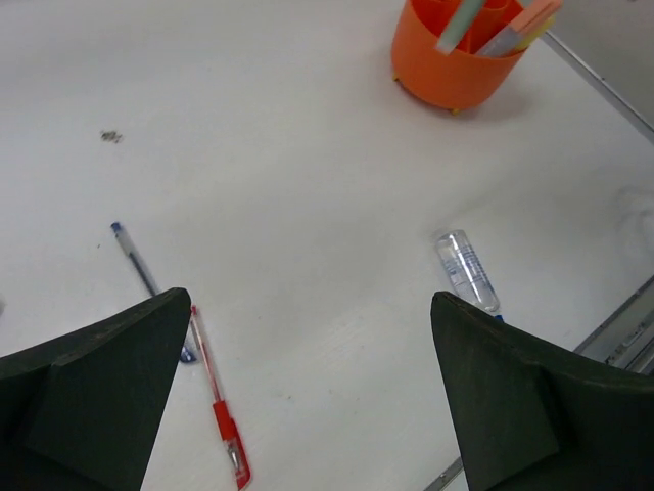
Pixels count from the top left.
### Guess how far the orange cup seen at x=451, y=72 is from the lens. (Unit: mm) Reply in plain English.
432 mm from the camera.

### Say the depth of point x=574, y=210. (Unit: mm) Reply in plain English.
Around 469 mm.

### please estimate depth for point x=430, y=183
(Unit: mm) Reply in plain English.
The camera is 449 mm from point x=430, y=183.

### Determine whether point x=329, y=361 is positioned at a distance of less than 140 mm from the camera. Reply YES or NO.
NO

### camera to point x=102, y=141 distance pls
(Unit: mm) Reply in plain English.
Estimated at 400 mm.

### Let me check the distance from point x=235, y=202 to the orange cup seen at x=451, y=72. (Unit: mm) Reply in plain English.
roughly 272 mm

